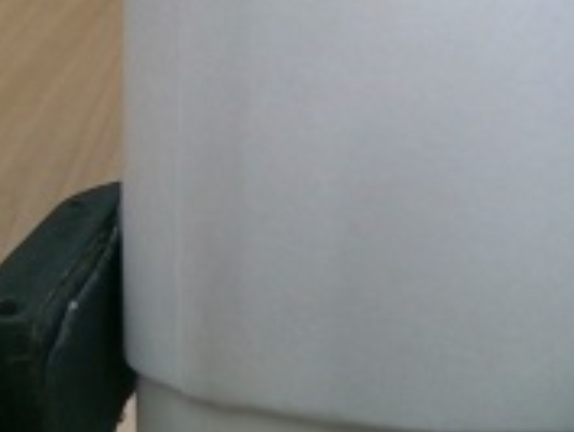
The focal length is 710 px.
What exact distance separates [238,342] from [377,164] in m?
0.02

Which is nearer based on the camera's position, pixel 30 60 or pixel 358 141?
pixel 358 141

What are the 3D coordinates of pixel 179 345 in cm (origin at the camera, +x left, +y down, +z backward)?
(1.1, 1.3, -7.1)

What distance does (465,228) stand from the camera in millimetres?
61

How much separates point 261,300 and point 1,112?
0.948 feet

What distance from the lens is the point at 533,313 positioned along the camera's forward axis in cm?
6.3

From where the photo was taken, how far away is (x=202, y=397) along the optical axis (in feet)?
0.23

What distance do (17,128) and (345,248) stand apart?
0.29 meters

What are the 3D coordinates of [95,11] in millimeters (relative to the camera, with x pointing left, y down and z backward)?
(100, -108, -369)

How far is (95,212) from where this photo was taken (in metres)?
0.09

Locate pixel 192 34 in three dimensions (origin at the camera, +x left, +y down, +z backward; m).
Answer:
(0.009, -0.017, -0.064)

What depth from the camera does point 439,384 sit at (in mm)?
63

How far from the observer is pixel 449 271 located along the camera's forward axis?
0.06m

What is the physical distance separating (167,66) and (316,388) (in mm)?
33

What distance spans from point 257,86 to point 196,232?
1.6 centimetres

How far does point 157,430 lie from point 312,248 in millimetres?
29

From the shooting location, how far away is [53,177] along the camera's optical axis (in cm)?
30.2

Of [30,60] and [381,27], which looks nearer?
[381,27]

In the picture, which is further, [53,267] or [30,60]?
[30,60]

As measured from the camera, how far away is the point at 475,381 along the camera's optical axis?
0.06 m

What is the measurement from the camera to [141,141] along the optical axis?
0.237 feet
